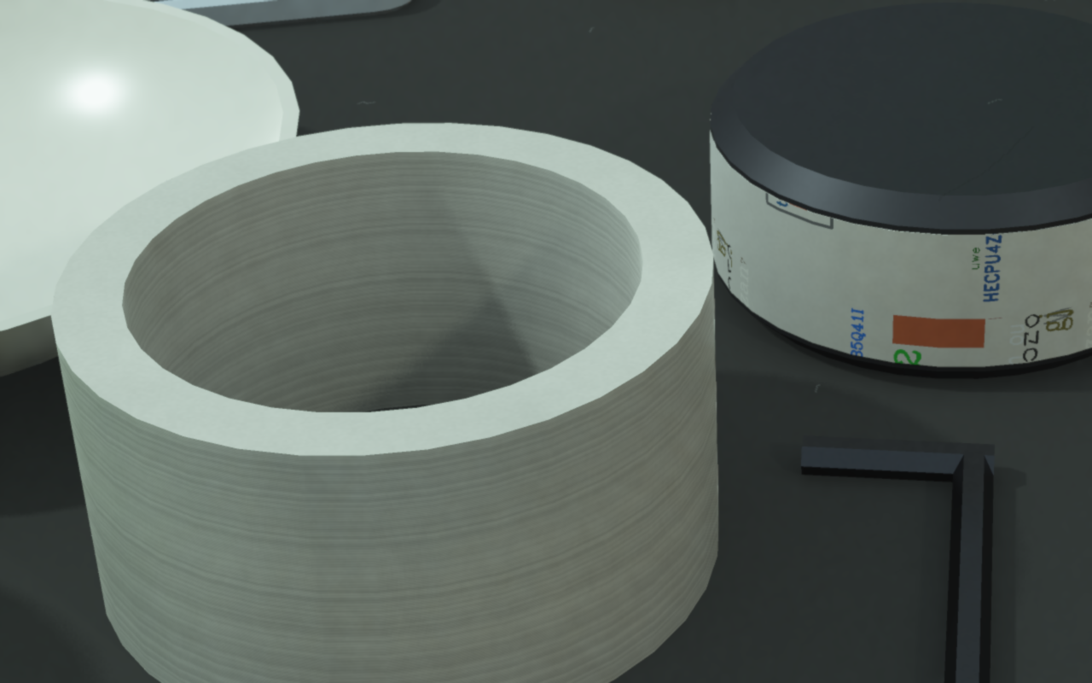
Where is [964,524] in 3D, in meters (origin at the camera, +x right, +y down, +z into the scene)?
(0.063, 0.028, 0.366)

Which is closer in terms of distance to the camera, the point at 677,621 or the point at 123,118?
the point at 677,621

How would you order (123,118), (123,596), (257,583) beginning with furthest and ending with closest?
1. (123,118)
2. (123,596)
3. (257,583)

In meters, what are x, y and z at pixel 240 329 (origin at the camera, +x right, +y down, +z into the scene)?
(-0.049, -0.002, 0.392)

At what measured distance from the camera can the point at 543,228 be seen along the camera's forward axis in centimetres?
38.6

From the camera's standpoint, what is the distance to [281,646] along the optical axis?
334 mm

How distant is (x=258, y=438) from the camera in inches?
12.56

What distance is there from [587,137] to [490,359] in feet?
0.333

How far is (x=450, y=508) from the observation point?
1.051 ft

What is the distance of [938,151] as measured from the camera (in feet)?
1.332

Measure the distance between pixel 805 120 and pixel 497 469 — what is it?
124 millimetres

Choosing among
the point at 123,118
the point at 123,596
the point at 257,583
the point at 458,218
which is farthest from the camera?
the point at 123,118

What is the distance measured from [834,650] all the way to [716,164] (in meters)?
0.106

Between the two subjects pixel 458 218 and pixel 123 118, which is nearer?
pixel 458 218

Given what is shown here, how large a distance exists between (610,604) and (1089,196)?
113 millimetres

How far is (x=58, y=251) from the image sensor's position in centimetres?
45.8

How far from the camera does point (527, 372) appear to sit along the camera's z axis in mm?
404

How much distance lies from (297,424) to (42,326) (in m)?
0.084

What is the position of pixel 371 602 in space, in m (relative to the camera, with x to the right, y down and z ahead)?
(-0.023, 0.035, 0.327)

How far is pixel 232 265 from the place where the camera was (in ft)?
1.266

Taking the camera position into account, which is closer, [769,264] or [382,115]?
[769,264]

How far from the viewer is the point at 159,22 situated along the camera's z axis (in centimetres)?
48.9

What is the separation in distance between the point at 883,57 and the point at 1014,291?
0.202 feet
